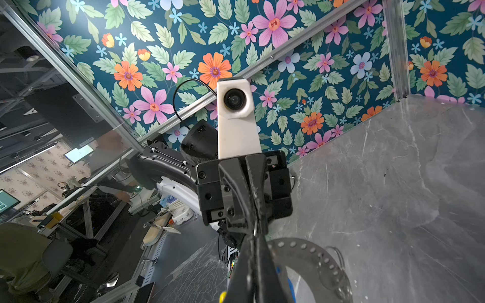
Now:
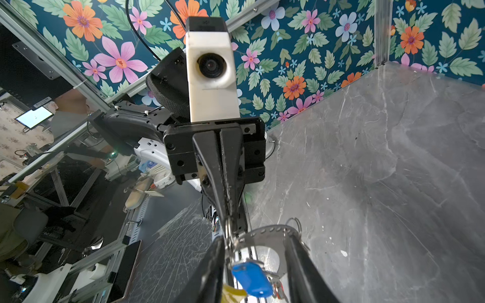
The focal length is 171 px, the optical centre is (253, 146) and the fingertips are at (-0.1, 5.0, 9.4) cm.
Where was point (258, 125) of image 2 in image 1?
[279, 156]
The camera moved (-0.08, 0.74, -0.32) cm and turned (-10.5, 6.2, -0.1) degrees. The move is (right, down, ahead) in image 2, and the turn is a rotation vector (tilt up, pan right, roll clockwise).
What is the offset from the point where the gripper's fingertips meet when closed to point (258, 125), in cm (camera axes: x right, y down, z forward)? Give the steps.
In image 1: (279, 156)
Lens distortion: small, but non-square pixels can throw off triangulation
Depth by eye: about 18.8 cm
Right of the camera: about 0.5 cm
Down from the camera: about -2.1 cm
Offset = (right, down, depth) - fingertips = (0.5, -2.1, 18.8) - (-0.1, 5.0, 9.4) = (0.6, -7.1, 9.4) cm
Between the fingers? no
